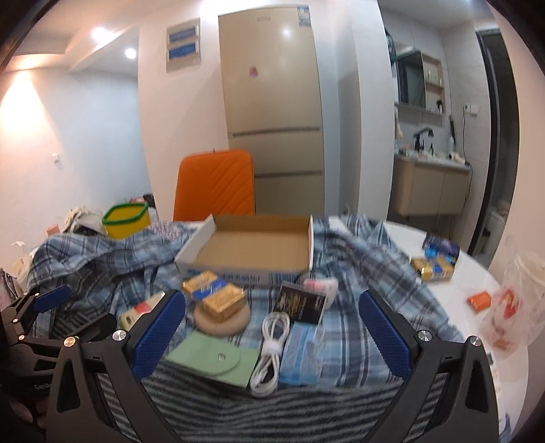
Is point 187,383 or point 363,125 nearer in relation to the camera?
point 187,383

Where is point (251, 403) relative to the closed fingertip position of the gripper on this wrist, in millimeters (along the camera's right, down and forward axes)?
(-21, 130, 19)

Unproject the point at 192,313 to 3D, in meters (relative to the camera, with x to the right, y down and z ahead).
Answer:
(-0.116, 0.122, 0.274)

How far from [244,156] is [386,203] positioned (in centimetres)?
103.2

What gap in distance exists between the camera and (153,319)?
0.073 metres

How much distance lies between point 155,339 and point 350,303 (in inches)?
10.39

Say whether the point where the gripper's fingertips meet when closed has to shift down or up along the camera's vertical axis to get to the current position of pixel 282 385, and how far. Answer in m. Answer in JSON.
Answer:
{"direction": "down", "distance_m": 0.122}

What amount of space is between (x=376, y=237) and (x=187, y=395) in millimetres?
437

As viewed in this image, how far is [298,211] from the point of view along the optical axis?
122.5 cm

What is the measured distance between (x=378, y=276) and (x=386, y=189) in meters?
1.126

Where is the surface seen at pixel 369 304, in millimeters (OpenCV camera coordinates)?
(49, 38, 93)

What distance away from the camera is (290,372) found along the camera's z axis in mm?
178

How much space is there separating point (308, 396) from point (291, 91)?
1165 mm

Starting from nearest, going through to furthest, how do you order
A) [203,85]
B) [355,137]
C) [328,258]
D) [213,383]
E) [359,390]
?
1. [359,390]
2. [213,383]
3. [328,258]
4. [355,137]
5. [203,85]

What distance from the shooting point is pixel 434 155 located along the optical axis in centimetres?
138.7

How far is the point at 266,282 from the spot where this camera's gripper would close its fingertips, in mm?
205

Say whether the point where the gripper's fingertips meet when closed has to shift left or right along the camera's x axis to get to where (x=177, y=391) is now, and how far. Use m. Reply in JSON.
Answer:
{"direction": "left", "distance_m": 0.093}

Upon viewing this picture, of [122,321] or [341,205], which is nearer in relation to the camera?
[122,321]

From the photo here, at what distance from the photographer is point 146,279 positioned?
0.323 metres

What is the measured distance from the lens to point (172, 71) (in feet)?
3.981

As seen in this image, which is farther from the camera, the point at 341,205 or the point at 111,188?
the point at 111,188

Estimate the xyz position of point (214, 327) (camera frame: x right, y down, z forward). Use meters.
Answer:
(-0.075, 0.126, 0.242)

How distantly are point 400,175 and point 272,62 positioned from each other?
1.073 meters

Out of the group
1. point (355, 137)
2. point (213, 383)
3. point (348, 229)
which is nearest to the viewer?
point (213, 383)

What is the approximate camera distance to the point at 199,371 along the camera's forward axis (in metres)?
0.170

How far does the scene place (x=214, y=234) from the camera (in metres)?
0.491

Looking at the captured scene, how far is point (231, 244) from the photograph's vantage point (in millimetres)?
451
